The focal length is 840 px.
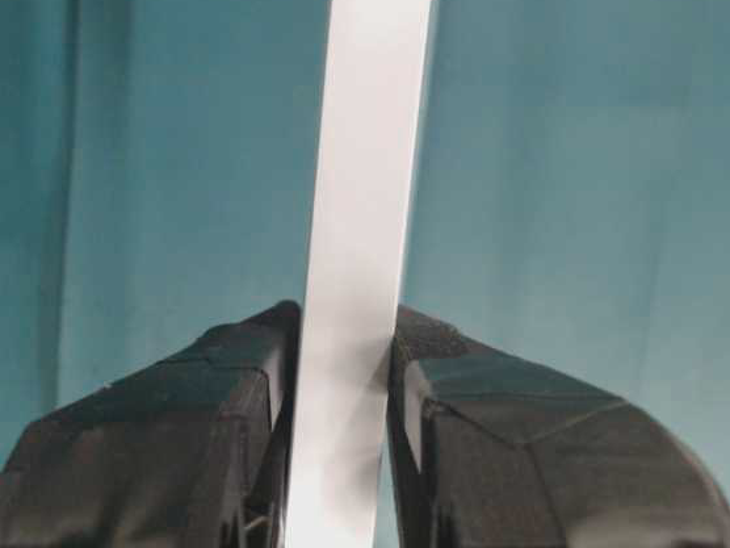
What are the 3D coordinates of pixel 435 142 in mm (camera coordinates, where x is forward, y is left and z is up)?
(455, -38, 71)

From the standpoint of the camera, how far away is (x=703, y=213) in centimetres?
46.7

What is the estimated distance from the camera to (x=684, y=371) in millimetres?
482

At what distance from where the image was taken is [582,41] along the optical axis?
449 mm

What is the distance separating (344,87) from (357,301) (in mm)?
32

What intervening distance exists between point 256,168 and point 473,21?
0.139 metres

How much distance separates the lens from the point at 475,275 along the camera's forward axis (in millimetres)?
468

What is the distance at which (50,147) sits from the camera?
1.449ft

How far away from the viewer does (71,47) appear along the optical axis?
43.4cm

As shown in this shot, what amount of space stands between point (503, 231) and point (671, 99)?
0.376 feet

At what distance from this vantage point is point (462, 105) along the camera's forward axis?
1.483ft

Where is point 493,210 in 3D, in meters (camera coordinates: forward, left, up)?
(0.463, -0.071, 0.035)

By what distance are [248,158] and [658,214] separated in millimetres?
227

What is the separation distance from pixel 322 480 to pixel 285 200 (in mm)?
329

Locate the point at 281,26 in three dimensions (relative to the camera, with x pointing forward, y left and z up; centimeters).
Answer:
(43.7, 4.4, 13.0)

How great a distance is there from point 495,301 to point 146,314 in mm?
195

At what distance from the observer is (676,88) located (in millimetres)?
455

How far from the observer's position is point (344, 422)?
13.1 cm
